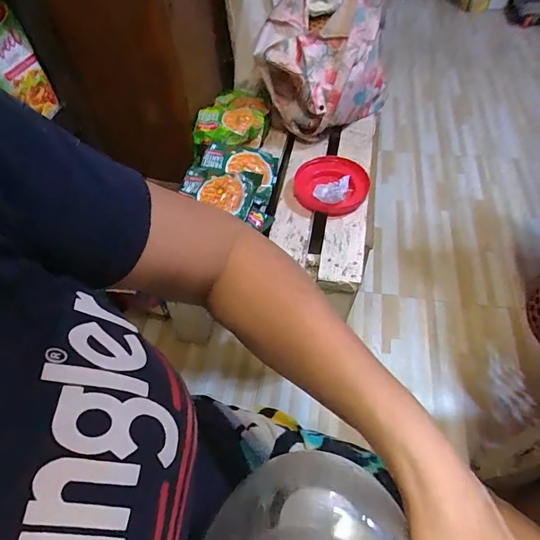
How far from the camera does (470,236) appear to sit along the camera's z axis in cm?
109.3

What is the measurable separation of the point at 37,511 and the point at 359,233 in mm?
636

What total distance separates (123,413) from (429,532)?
159 mm

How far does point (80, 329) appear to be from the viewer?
17.9cm

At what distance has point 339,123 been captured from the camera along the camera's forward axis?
86.5 cm

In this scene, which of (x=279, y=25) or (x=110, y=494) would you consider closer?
(x=110, y=494)

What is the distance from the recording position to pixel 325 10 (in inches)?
31.60

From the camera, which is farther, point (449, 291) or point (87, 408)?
point (449, 291)

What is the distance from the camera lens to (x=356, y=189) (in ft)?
2.45

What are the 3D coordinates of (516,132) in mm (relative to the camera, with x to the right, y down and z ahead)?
(901, -503, 1414)

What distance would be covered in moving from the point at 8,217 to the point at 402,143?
1.57 m

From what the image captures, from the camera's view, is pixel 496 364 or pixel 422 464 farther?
pixel 496 364

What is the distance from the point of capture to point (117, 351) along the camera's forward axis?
18.5 cm

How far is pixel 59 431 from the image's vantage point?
0.511 feet

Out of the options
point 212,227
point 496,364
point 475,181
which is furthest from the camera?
point 475,181

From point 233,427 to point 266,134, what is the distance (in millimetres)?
702

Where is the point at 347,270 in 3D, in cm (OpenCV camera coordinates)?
(13.1, 0.2, 65.7)

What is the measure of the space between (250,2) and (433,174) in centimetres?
75.0

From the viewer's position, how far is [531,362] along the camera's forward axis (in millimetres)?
879

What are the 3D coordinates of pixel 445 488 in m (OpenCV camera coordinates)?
(0.088, 0.109, 0.193)

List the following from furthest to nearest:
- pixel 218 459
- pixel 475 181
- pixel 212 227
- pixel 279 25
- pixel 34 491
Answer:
pixel 475 181 → pixel 279 25 → pixel 218 459 → pixel 212 227 → pixel 34 491

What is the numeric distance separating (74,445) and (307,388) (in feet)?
0.51

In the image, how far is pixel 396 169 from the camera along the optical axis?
1249 millimetres
